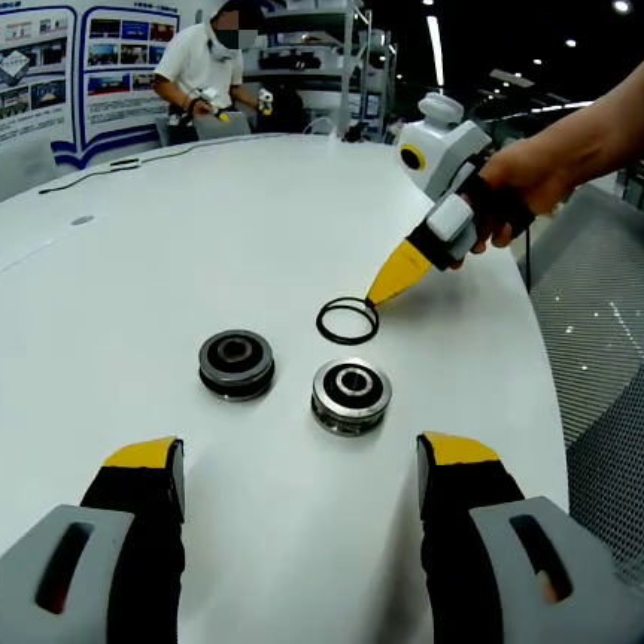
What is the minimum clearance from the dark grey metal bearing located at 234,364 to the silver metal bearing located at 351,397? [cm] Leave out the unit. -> 2.3
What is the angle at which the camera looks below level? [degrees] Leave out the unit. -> 38
